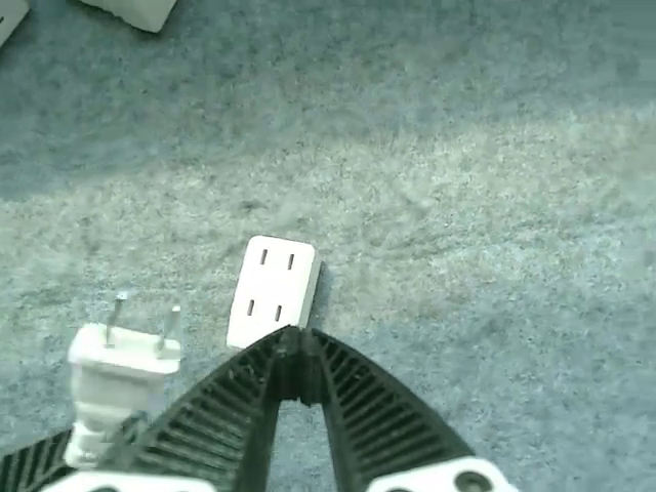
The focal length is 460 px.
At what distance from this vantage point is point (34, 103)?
0.235 meters

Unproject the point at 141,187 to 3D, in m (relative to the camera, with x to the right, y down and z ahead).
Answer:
(-0.095, -0.029, 0.224)

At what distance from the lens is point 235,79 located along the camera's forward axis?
0.775 feet

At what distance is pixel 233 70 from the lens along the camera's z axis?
0.779 ft

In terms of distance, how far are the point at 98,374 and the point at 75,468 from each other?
35mm

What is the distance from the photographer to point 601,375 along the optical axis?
20.3 centimetres

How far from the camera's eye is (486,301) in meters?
0.210

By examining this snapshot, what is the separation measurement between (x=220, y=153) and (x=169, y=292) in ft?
0.234

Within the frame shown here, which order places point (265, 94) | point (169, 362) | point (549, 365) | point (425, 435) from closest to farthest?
point (425, 435)
point (169, 362)
point (549, 365)
point (265, 94)

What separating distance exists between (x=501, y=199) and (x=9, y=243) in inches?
9.23

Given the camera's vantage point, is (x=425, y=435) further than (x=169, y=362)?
No

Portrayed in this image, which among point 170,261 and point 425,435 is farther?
point 170,261

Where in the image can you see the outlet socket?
[271,290]

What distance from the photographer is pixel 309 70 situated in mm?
237

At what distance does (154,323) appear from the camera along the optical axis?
0.211m

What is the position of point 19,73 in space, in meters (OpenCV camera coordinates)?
(-0.166, -0.090, 0.239)

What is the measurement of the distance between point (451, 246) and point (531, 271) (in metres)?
0.037

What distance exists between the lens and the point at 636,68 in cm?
23.4
